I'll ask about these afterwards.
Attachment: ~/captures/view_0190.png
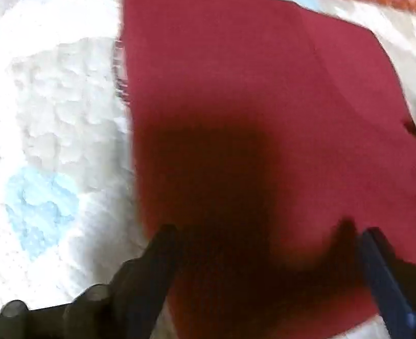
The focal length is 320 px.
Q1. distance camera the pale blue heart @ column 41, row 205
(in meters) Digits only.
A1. 0.171

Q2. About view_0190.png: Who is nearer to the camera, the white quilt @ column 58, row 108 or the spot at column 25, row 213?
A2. spot at column 25, row 213

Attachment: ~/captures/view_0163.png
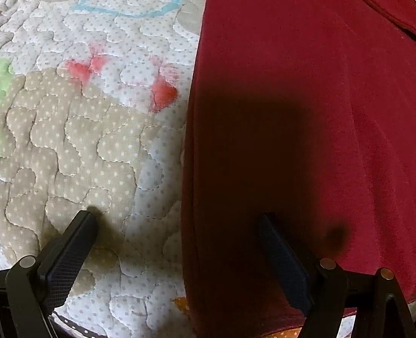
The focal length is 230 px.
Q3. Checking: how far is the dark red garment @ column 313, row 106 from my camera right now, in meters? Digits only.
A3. 0.133

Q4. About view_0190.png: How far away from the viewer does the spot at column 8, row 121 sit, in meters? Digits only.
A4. 0.187

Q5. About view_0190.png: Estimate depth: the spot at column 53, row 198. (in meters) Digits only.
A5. 0.174

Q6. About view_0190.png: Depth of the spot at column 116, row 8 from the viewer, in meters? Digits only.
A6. 0.255

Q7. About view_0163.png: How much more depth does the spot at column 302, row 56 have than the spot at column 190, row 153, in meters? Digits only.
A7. 0.026

